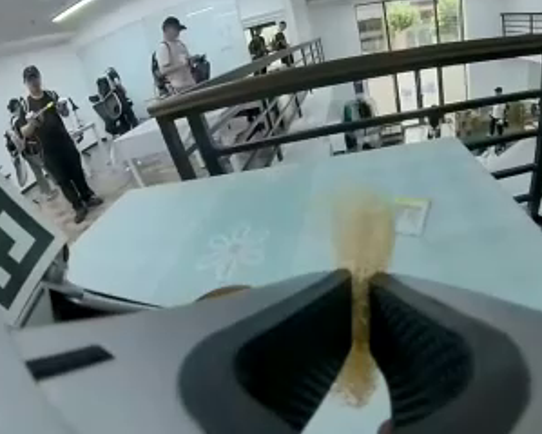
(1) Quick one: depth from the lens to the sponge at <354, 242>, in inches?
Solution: 4.2
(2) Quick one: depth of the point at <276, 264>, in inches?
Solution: 20.9
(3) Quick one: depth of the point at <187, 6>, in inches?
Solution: 164.5
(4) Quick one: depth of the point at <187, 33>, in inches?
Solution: 176.2
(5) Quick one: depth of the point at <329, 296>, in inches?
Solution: 4.0
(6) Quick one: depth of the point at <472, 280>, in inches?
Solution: 13.2
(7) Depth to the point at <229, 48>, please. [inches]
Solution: 178.7
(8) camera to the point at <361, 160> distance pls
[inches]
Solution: 28.4
